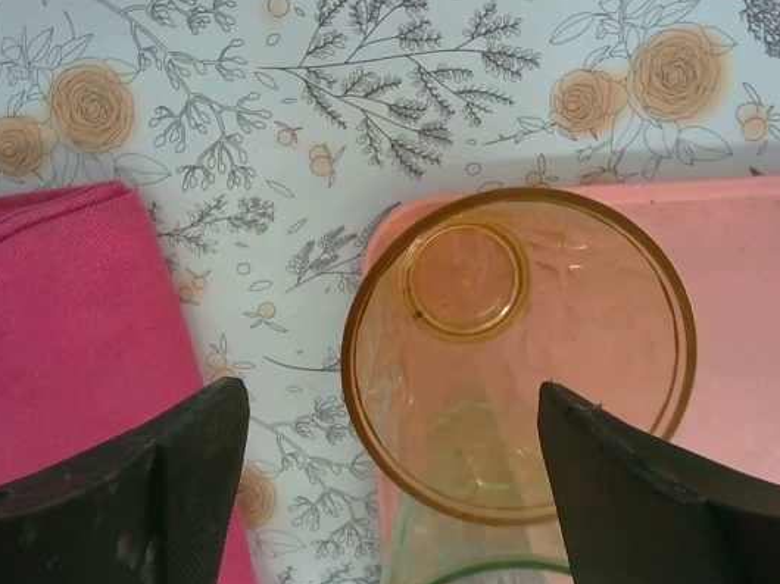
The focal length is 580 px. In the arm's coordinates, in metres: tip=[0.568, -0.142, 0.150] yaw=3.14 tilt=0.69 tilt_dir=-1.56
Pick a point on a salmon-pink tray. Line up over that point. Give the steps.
Salmon-pink tray: at (774, 334)
Going straight down, the gripper lands at: (396, 314)
Error right in the picture: about 0.182 m
Error up in the picture: about -0.012 m
Picture right, in the arm's axes = (cos(yaw), sin(yaw)) = (cos(3.14), sin(3.14)) = (-1.000, 0.002)
Picture up, in the arm's axes = (-sin(yaw), cos(yaw)) = (-0.002, -1.000)
Move = error right * picture right + error up * picture up = 0.182 * (-1.000, 0.002) + (-0.012) * (-0.002, -1.000) = (-0.182, 0.012) m
Target = tip + move = (0.568, -0.142) + (-0.182, 0.012) = (0.386, -0.130) m
Length of the move = sqrt((-0.182)^2 + 0.012^2) = 0.182 m
Lined up before moving (within 0.02 m)? 0.182 >= 0.02, so no
